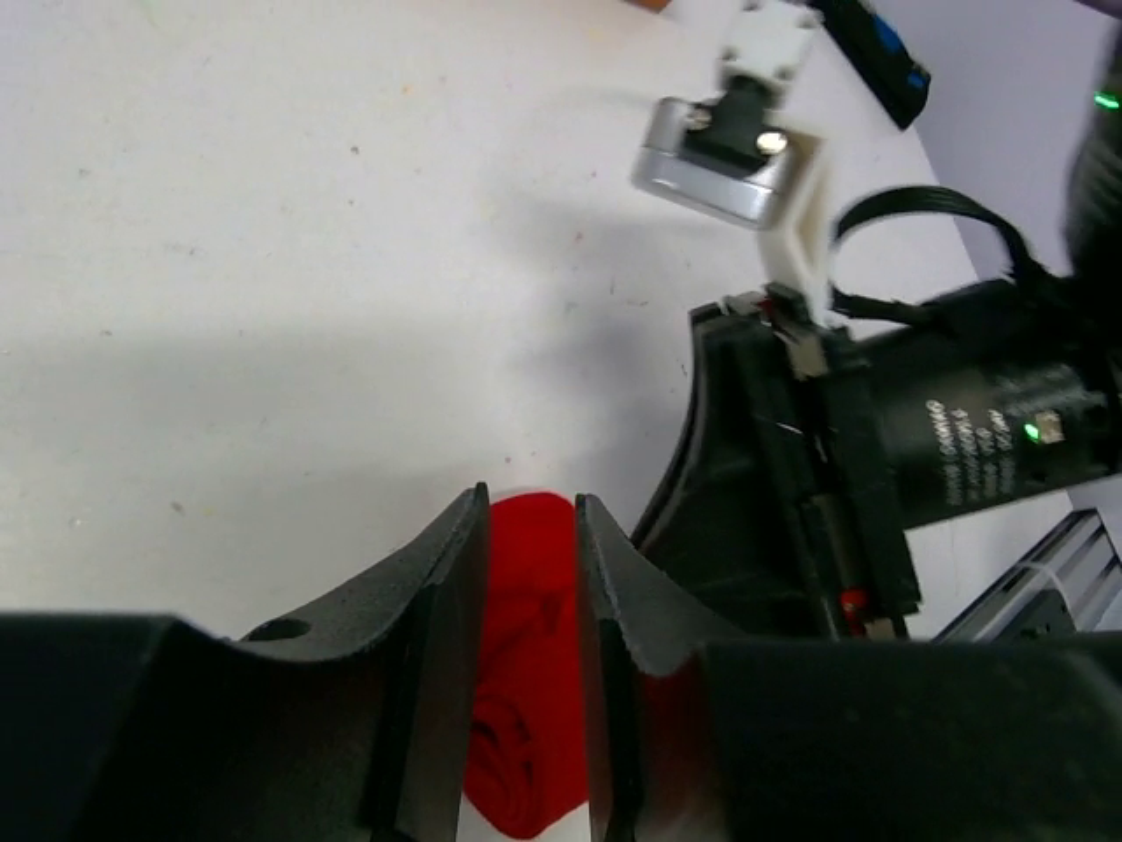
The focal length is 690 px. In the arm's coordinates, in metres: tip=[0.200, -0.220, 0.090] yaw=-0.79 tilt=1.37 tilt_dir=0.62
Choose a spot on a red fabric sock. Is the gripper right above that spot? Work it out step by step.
Red fabric sock: pixel (528, 770)
Going straight down, the gripper lands at: (374, 571)
Gap right in the image: about 0.045 m
Gap up in the image: about -0.054 m
Image right, in the arm's axes = (cos(yaw), sin(yaw)) = (cos(-0.79), sin(-0.79)) = (0.704, -0.710)
Image up, in the arm's axes = (-sin(yaw), cos(yaw)) = (0.710, 0.704)
Move = gap right * image right + gap up * image up = 0.045 * (0.704, -0.710) + (-0.054) * (0.710, 0.704) = (-0.007, -0.070) m
Goal = tip + move = (0.200, -0.220) + (-0.007, -0.070) = (0.193, -0.290) m
Distance to move = sqrt((-0.007)^2 + (-0.070)^2) = 0.070 m
Lined up (within 0.02 m)? 0.070 >= 0.02, so no
